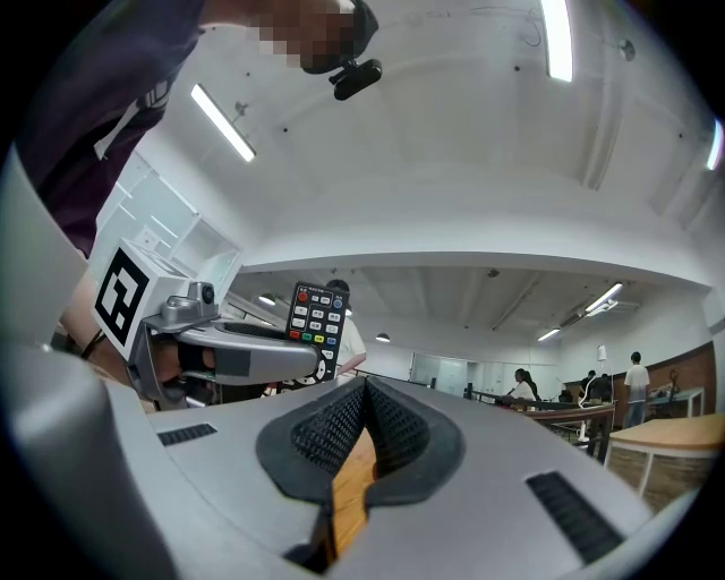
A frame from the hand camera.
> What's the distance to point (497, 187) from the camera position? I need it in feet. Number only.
5.1
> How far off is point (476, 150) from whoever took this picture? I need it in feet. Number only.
5.4
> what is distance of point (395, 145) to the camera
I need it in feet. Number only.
6.2
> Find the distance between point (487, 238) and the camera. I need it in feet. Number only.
4.6
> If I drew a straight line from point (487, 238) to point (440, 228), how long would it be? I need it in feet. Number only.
1.6
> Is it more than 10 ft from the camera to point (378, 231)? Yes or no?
no
